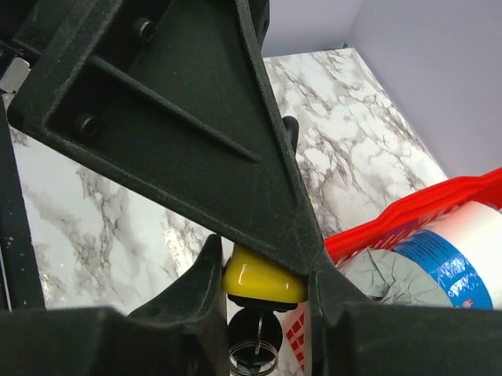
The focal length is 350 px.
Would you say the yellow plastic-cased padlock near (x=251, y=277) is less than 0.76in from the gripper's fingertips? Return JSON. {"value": false}
